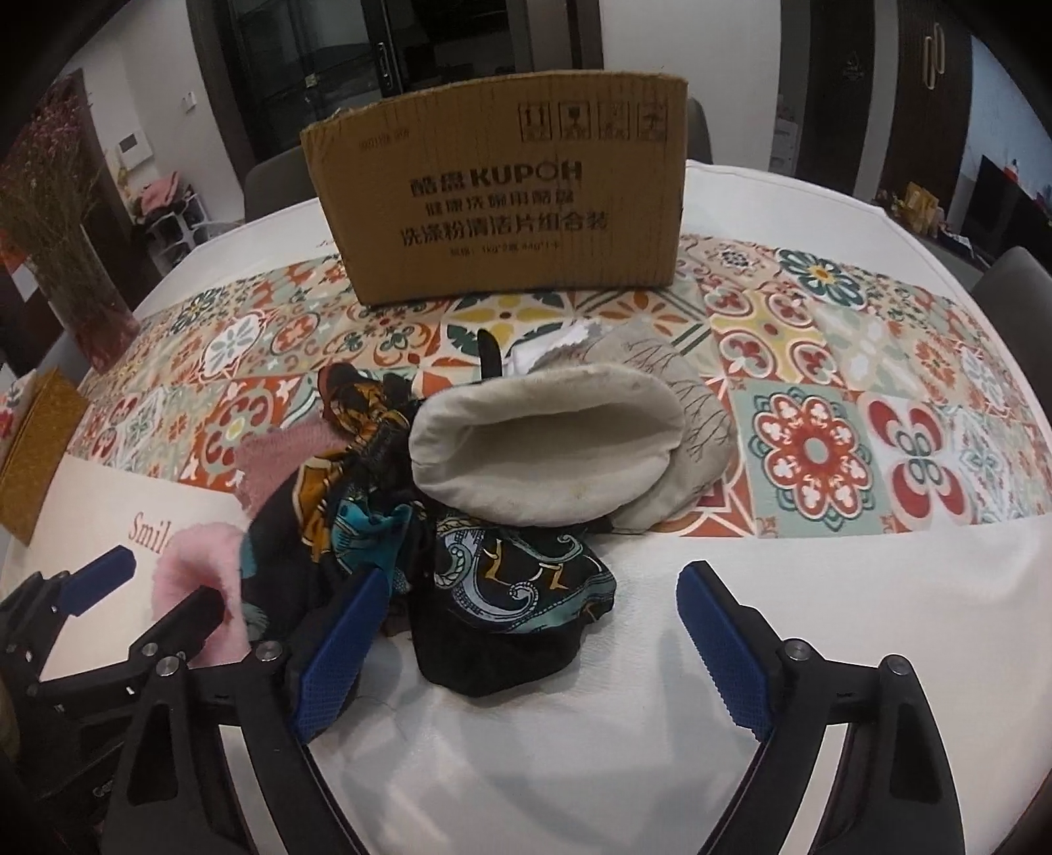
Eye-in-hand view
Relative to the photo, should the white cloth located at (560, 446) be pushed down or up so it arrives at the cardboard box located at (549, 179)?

up

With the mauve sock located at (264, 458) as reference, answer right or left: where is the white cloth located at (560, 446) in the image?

right

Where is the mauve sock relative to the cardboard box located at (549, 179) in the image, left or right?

left

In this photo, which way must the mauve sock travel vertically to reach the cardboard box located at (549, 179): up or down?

up

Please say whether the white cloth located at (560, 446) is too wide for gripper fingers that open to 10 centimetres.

no

